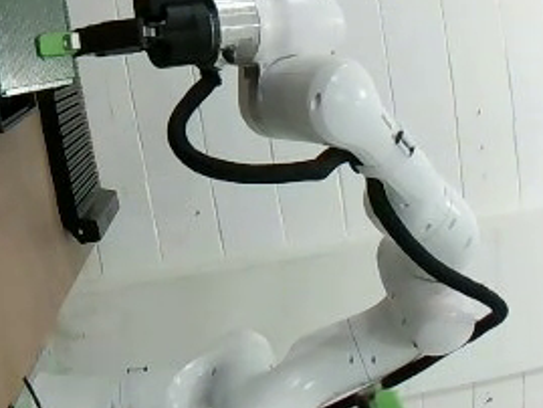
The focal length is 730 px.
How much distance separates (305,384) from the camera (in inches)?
40.75

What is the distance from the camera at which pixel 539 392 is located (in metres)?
2.396

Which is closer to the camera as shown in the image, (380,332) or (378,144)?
(378,144)

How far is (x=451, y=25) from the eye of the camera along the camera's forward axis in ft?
6.939

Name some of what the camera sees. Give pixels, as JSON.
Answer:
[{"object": "long black ribbed rack", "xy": [55, 112]}]

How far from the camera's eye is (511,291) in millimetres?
2253

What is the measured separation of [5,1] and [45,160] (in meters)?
0.299

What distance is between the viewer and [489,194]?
2239mm

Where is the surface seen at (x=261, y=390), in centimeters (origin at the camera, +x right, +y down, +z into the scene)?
(-1.1, 27.3, 104.6)

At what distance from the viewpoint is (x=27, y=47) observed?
0.660 m

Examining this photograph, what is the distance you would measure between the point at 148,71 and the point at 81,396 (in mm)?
1227

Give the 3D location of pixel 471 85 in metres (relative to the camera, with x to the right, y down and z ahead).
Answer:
(0.614, -0.355, 2.157)

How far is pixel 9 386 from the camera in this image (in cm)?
64.8

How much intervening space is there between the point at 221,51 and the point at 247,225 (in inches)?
57.19

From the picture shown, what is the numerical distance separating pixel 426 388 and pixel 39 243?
1.840 metres

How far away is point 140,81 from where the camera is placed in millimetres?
2091
